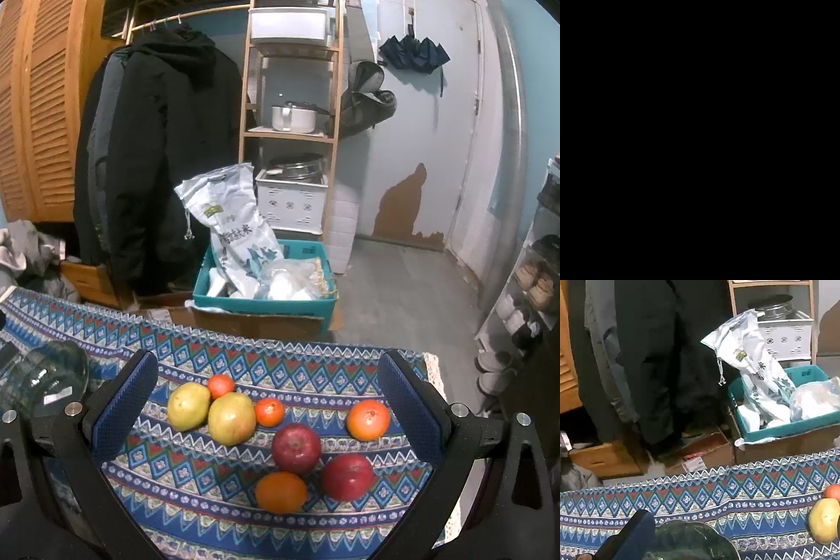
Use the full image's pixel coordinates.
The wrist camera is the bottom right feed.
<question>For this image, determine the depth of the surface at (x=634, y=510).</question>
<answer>45.7 cm</answer>
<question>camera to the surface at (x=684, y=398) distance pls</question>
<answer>73.0 cm</answer>
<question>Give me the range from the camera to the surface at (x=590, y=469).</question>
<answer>97.0 cm</answer>
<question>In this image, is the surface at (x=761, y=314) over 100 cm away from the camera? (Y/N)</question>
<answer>N</answer>
